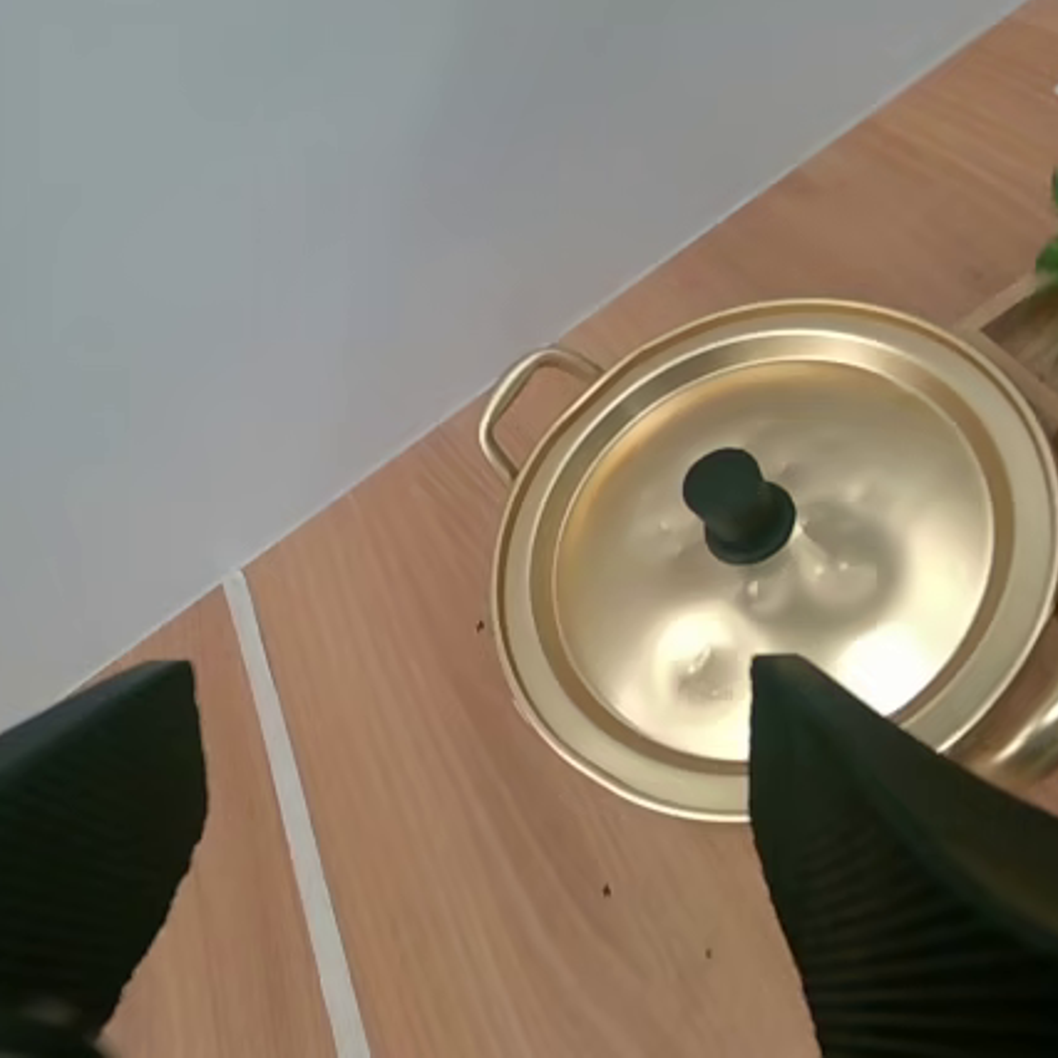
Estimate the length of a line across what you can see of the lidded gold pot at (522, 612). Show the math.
Physical span ≈ 16.8 cm
Opposite edges: (499, 650), (1051, 453)
Span in pixels = √((1051 − 499)² + (650 − 453)²) = 586 px
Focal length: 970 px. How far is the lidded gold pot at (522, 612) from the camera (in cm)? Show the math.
Depth = focal length × physical span ÷ span in pixels = 970 × 16.8 ÷ 586 = 27.8 cm
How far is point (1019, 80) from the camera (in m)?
0.435
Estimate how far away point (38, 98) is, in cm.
31.6
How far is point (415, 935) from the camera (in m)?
0.342
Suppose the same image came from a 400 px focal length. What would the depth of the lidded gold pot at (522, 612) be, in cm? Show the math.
Depth = focal length × physical span ÷ span in pixels = 400 × 16.8 ÷ 586 = 11.5 cm
